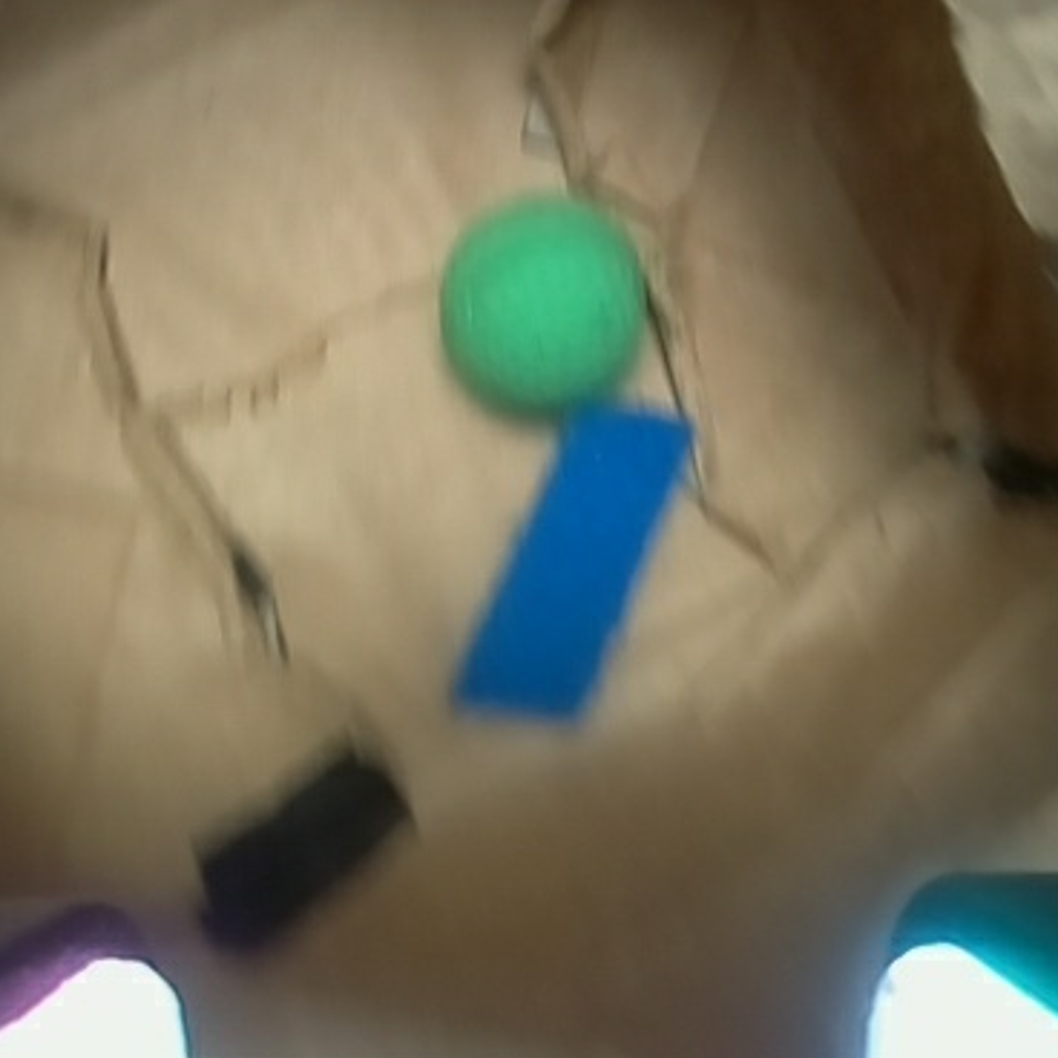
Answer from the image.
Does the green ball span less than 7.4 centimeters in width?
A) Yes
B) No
A) Yes
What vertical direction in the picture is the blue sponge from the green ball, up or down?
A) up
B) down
B) down
